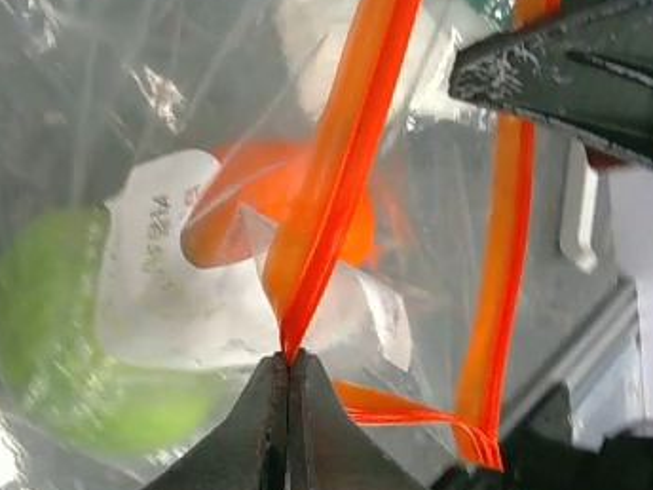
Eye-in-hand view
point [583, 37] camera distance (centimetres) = 22.1
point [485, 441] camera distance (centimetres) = 24.6
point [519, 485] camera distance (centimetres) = 64.6
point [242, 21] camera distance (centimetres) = 40.1
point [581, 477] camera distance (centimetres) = 61.2
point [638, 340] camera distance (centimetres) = 89.4
